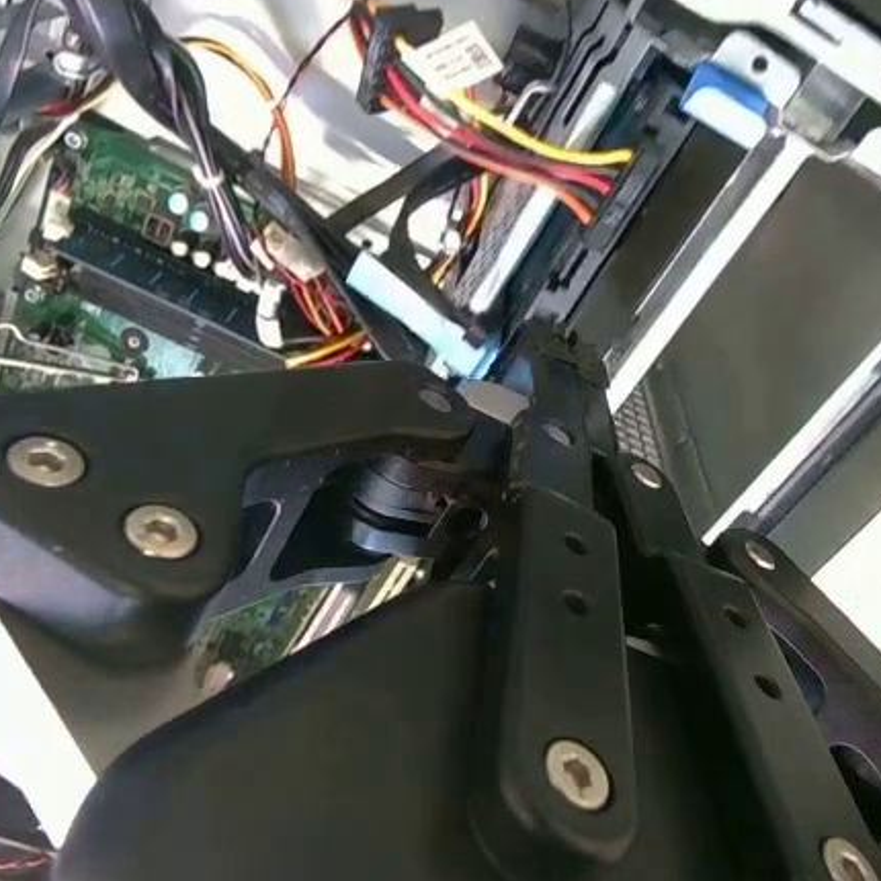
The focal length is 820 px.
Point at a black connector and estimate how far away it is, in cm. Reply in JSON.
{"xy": [414, 25], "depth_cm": 17.3}
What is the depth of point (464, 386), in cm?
12.7
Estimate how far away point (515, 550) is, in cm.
8.6
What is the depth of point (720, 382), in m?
0.283
